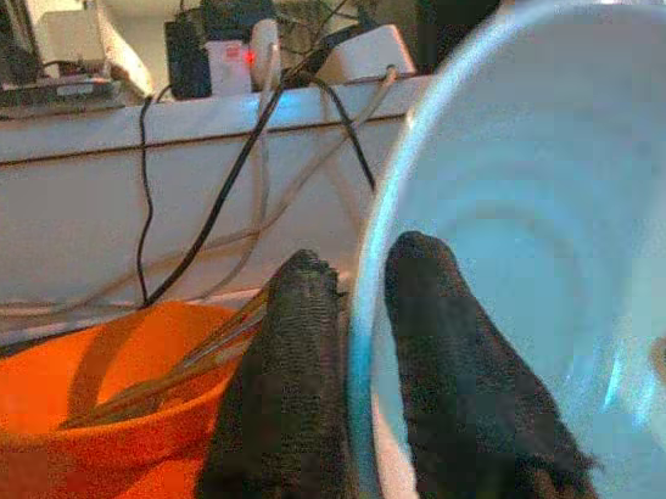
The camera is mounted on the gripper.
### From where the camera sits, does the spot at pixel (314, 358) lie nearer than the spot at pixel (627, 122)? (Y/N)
Y

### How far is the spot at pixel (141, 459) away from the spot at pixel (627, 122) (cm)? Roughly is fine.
That's roughly 31 cm.

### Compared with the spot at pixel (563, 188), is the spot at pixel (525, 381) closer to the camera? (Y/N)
Y

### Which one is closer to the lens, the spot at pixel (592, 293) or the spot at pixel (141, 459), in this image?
The spot at pixel (592, 293) is closest.

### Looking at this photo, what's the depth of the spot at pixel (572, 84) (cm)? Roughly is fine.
13 cm or so.

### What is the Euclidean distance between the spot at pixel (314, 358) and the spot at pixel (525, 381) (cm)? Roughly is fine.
It's about 3 cm.

